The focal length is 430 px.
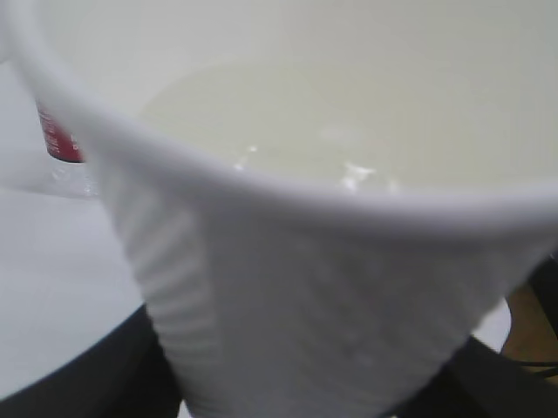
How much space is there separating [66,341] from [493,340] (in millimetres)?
258

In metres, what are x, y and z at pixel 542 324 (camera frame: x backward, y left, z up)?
(-0.306, -0.187, -0.092)

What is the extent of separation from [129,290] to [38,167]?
165 mm

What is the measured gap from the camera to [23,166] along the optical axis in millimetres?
371

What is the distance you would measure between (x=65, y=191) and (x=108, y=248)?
0.079 meters

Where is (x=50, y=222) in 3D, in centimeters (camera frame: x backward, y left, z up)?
(-32.3, 17.1, -2.1)

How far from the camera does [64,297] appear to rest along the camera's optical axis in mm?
273

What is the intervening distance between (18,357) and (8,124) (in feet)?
0.889

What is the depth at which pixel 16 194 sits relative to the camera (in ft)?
1.134

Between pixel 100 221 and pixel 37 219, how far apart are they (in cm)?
4.6

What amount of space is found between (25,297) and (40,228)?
0.064 meters

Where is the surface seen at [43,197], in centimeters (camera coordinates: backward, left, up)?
(-34.5, 18.8, -0.2)

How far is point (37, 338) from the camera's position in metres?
0.249

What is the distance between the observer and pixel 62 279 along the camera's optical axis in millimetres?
284

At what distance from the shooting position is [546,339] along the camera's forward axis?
29.8cm

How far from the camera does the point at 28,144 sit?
0.396 meters

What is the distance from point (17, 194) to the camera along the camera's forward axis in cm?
34.6

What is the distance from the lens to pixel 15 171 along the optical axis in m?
0.363
